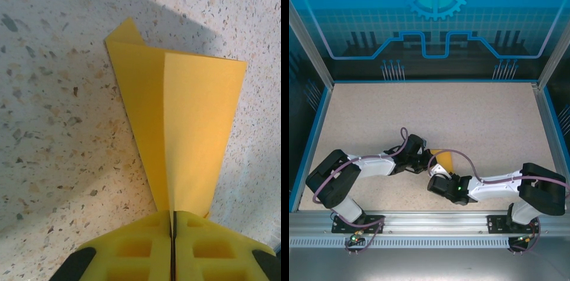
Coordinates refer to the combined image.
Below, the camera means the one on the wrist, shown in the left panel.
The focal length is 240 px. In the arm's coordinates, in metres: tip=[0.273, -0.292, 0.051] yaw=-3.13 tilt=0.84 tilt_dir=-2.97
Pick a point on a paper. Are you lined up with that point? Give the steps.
Paper: at (188, 124)
Going straight down, the gripper lands at: (114, 184)
Offset right in the picture: about 0.051 m
Offset up in the picture: about 0.021 m
Picture right, in the arm's axes = (cos(yaw), sin(yaw)) = (cos(-3.13), sin(-3.13)) = (-1.000, -0.012)
Picture up, in the arm's axes = (-sin(yaw), cos(yaw)) = (0.012, -1.000)
Move = offset right * picture right + offset up * picture up = 0.051 * (-1.000, -0.012) + 0.021 * (0.012, -1.000) = (-0.051, -0.022) m
Goal = tip + move = (0.273, -0.292) + (-0.051, -0.022) = (0.222, -0.314) m
Length of the move = sqrt((-0.051)^2 + (-0.022)^2) = 0.056 m
Lined up (within 0.02 m)? 0.056 >= 0.02, so no
